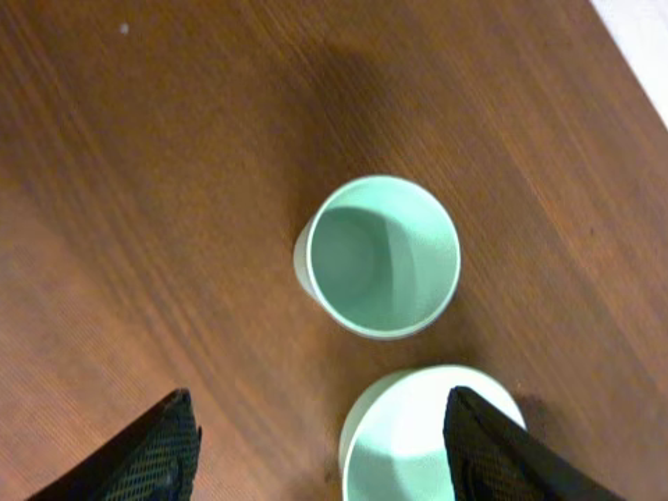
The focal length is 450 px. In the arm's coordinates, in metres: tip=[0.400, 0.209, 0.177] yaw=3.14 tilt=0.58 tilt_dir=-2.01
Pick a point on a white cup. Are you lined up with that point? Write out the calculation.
White cup: at (377, 244)
Spot straight below the gripper: (240, 325)
Offset right in the image ≈ 0.085 m
Offset up in the image ≈ 0.052 m
Image right, in the arm's axes = (cos(yaw), sin(yaw)) = (cos(3.14), sin(3.14)) = (-1.000, 0.002)
Image up, in the arm's axes = (-sin(yaw), cos(yaw)) = (-0.002, -1.000)
Move = offset right * image right + offset up * image up = 0.085 * (-1.000, 0.002) + 0.052 * (-0.002, -1.000) = (-0.085, -0.052) m
Target = tip + move = (0.400, 0.209) + (-0.085, -0.052) = (0.315, 0.157) m
Length of the move = sqrt((-0.085)^2 + (-0.052)^2) = 0.100 m
Lined up (within 0.02 m)? 0.100 >= 0.02, so no
